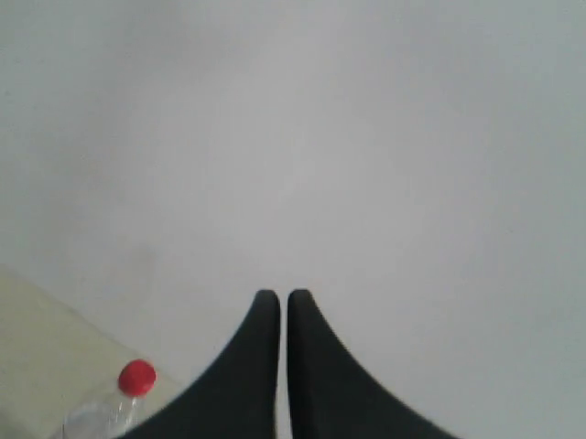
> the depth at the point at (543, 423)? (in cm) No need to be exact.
54 centimetres or so.
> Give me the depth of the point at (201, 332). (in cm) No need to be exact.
Somewhere near 60 centimetres.
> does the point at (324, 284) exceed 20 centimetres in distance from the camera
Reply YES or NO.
YES.
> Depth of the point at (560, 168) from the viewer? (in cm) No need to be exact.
The depth is 48 centimetres.
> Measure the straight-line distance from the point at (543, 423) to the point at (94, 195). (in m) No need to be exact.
About 0.62 metres.
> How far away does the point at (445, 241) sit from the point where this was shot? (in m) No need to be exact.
Approximately 0.52 metres.
